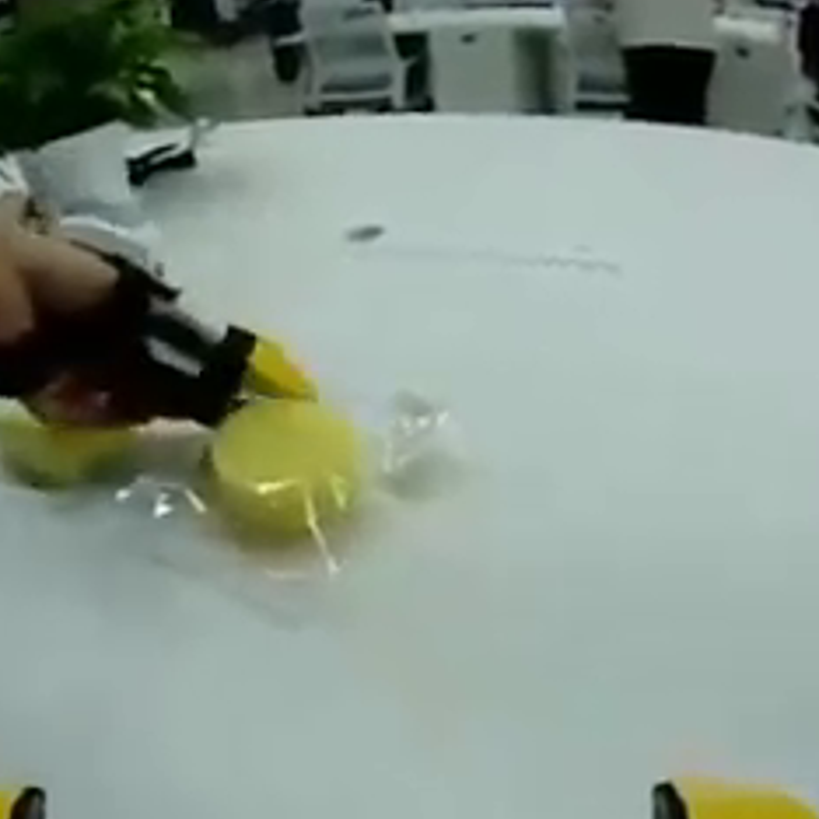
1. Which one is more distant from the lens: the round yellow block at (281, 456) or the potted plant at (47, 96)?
Of the round yellow block at (281, 456) and the potted plant at (47, 96), the one with the larger depth is the potted plant.
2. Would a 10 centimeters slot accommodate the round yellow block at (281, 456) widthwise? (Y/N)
Y
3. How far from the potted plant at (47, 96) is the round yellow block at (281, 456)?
The distance of the round yellow block at (281, 456) from the potted plant at (47, 96) is about 0.668 meters.
